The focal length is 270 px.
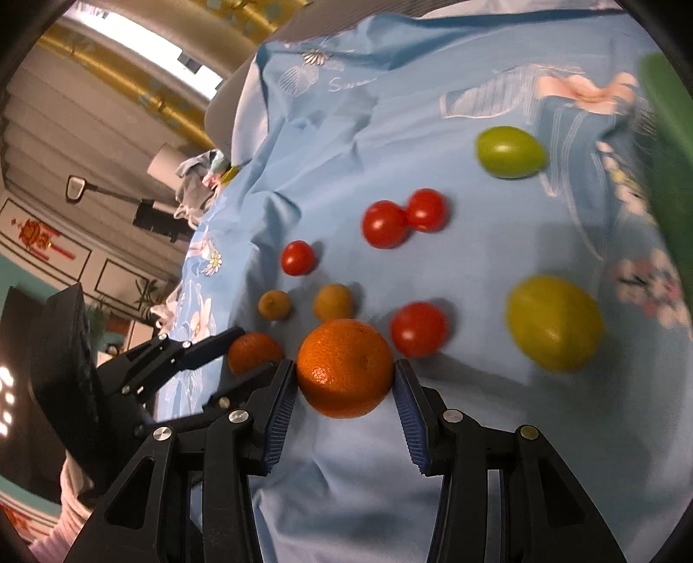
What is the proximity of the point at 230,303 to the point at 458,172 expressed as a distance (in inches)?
10.29

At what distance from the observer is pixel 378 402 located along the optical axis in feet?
0.343

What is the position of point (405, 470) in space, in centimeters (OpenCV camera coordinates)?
(2.9, 8.5, 10.9)

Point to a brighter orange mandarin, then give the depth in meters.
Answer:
[345,367], 0.100 meters

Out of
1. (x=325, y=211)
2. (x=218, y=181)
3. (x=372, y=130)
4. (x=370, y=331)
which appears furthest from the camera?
(x=218, y=181)

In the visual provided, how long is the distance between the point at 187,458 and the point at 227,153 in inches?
27.91

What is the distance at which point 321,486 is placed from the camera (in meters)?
0.127

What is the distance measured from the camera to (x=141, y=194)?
1145 mm

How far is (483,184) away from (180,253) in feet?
6.875

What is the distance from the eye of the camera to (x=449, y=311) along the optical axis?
132mm

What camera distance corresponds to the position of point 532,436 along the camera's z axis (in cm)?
5.8

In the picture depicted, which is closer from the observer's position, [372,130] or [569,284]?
[569,284]

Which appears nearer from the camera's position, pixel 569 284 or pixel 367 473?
pixel 569 284

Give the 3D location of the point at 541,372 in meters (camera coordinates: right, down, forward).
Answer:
(0.085, 0.033, 0.090)

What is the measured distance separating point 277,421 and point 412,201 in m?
0.138

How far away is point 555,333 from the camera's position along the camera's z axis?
7.1cm

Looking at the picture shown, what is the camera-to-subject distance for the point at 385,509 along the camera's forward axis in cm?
9.8

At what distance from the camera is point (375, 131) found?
0.639 feet
